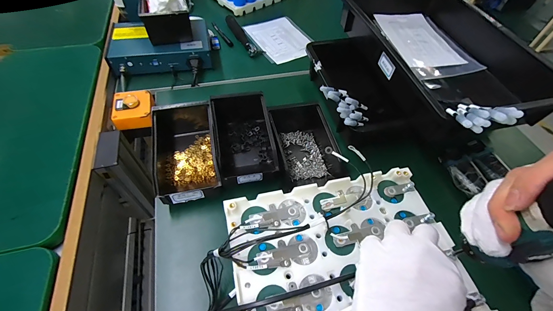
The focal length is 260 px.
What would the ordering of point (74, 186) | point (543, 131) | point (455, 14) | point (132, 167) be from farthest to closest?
1. point (543, 131)
2. point (455, 14)
3. point (132, 167)
4. point (74, 186)

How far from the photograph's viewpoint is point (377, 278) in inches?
8.04

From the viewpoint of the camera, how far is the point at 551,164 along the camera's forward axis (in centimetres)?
16.7

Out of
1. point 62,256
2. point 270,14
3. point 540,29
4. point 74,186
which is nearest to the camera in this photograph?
point 62,256

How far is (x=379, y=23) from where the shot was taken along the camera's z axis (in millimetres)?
648

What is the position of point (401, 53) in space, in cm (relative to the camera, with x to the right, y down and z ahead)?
(28.4, -23.1, 59.2)

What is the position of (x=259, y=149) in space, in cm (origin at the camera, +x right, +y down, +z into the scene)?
(-3.4, -1.3, 52.2)

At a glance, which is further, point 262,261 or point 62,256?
point 62,256

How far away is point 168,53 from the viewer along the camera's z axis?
0.61 meters

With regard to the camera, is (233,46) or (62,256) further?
(233,46)

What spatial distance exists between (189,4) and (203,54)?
0.33 m

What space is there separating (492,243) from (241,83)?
56.6 cm

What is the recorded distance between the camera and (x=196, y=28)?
67.6 cm

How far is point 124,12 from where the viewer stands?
715mm

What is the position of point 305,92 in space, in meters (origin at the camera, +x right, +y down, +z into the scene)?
(0.069, -0.150, 0.619)

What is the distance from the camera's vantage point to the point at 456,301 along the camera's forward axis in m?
0.18

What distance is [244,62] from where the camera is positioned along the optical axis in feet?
2.27

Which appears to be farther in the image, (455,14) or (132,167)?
(455,14)

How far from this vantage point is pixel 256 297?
0.25 meters

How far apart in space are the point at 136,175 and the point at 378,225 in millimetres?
461

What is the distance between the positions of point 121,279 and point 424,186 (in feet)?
2.47

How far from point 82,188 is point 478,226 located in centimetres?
51.6

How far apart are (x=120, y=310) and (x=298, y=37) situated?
0.87m
